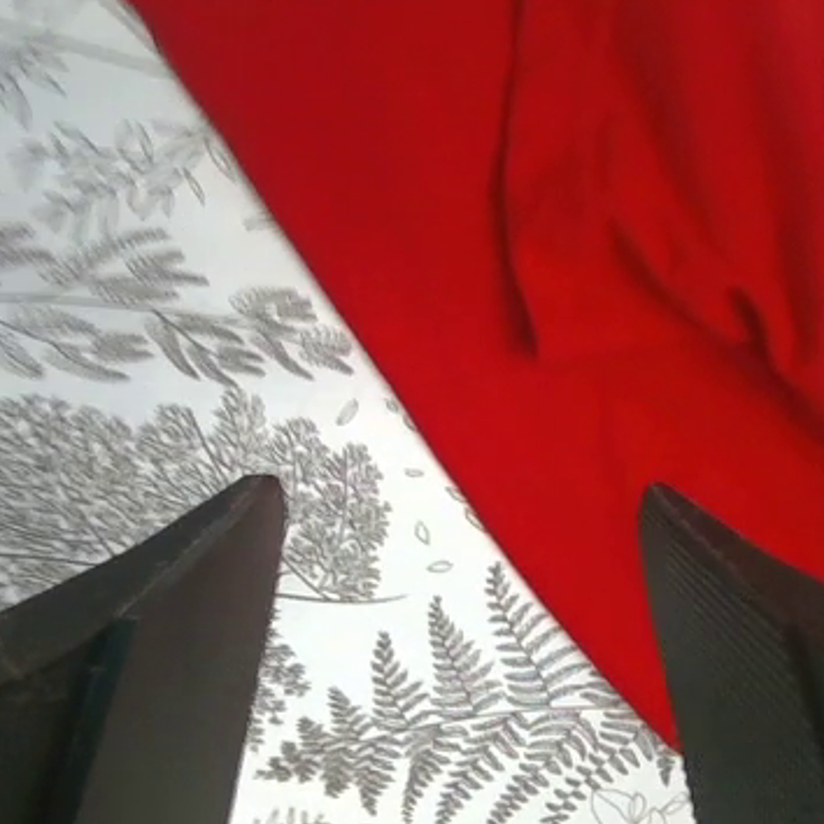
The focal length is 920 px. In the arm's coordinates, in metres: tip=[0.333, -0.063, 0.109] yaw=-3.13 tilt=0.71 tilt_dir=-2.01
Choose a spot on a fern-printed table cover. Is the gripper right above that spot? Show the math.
Fern-printed table cover: at (26, 315)
Where the gripper would land: (333, 375)
Offset right in the image ≈ -0.070 m
Offset up in the image ≈ 0.019 m
Image right, in the arm's axes = (cos(yaw), sin(yaw)) = (cos(-3.13), sin(-3.13)) = (-1.000, -0.012)
Image up, in the arm's axes = (-sin(yaw), cos(yaw)) = (0.012, -1.000)
Move = offset right × image right + offset up × image up = -0.070 × (-1.000, -0.012) + 0.019 × (0.012, -1.000) = (0.070, -0.018) m
New position = tip + move = (0.333, -0.063) + (0.070, -0.018) = (0.403, -0.081) m
Distance to move = √(0.070² + (-0.018)²) = 0.072 m
Lined up (within 0.02 m)? 0.072 ≥ 0.02, so no
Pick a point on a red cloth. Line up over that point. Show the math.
Red cloth: at (657, 159)
Where the gripper would land: (333, 375)
Offset right in the image ≈ 0.083 m
Offset up in the image ≈ 0.053 m
Image right, in the arm's axes = (cos(yaw), sin(yaw)) = (cos(-3.13), sin(-3.13)) = (-1.000, -0.012)
Image up, in the arm's axes = (-sin(yaw), cos(yaw)) = (0.012, -1.000)
Move = offset right × image right + offset up × image up = 0.083 × (-1.000, -0.012) + 0.053 × (0.012, -1.000) = (-0.082, -0.054) m
New position = tip + move = (0.333, -0.063) + (-0.082, -0.054) = (0.251, -0.117) m
Distance to move = √((-0.082)² + (-0.054)²) = 0.098 m
Lined up already (within 0.02 m)? 0.098 ≥ 0.02, so no
